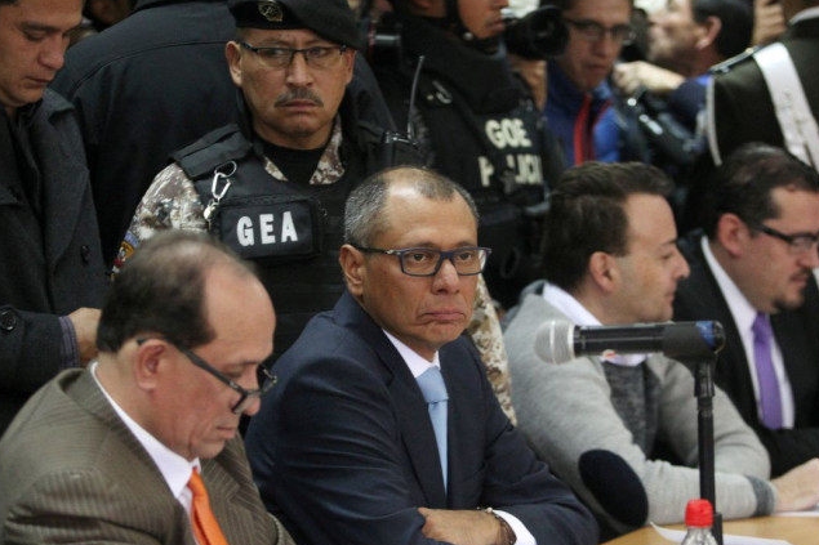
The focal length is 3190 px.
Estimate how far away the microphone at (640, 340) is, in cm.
568.0
